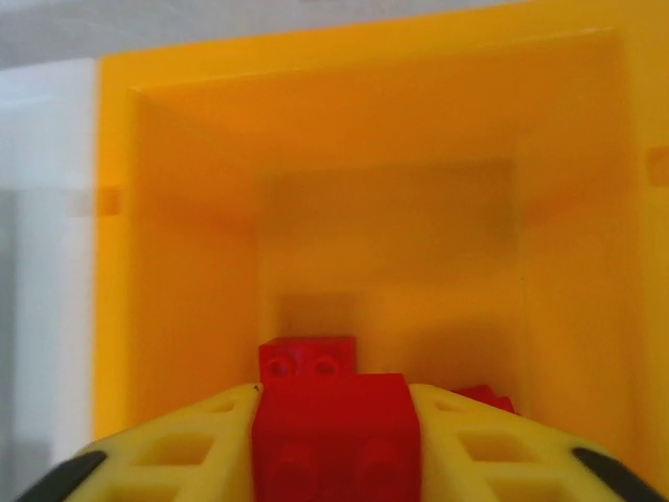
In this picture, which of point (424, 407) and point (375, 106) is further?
point (375, 106)

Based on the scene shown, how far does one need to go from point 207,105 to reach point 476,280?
0.348 ft

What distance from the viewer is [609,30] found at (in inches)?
3.12

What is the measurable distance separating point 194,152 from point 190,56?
0.097 ft

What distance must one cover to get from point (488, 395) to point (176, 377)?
0.099 m

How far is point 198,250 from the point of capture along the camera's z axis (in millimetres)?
117

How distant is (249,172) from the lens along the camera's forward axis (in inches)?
6.02

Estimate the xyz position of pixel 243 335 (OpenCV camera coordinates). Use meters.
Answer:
(-0.031, 0.029, 0.145)

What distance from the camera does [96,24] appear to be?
0.191 metres

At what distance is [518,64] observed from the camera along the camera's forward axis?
0.091 metres

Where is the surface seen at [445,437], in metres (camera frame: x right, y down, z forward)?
(0.019, 0.030, 0.066)

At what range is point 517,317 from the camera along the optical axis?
14.5cm

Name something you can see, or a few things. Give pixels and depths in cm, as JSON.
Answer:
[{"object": "red lego", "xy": [335, 419], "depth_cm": 7.4}]

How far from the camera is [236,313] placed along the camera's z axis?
0.141 metres

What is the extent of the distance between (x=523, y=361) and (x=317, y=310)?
0.249 ft

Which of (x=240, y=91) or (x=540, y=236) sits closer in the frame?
(x=240, y=91)

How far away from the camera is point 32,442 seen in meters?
0.182

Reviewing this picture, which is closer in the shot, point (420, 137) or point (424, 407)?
point (424, 407)
